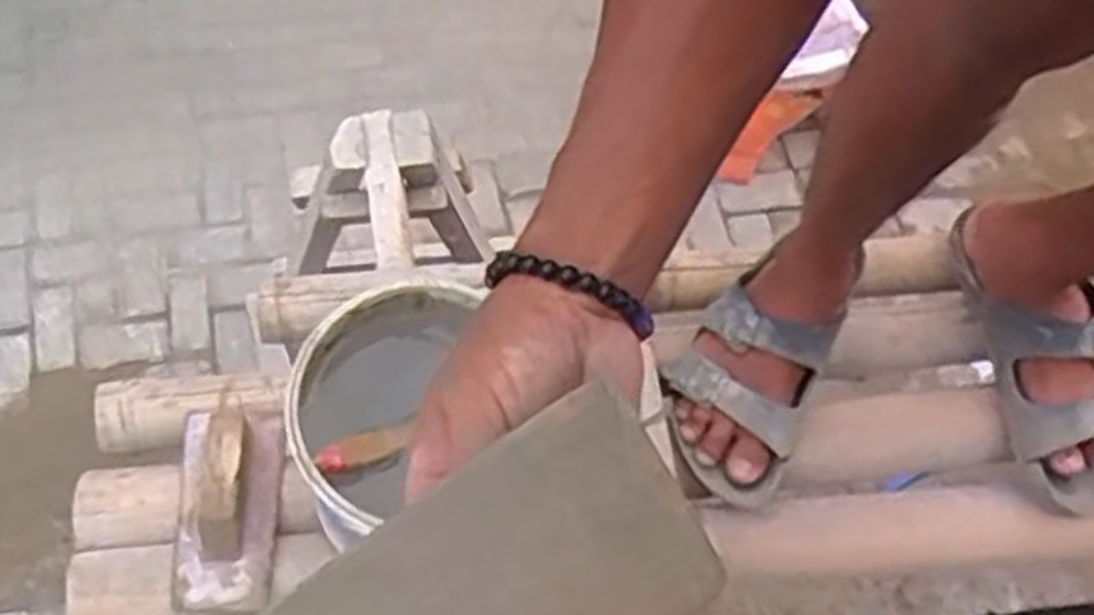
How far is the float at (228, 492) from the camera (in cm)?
90.2
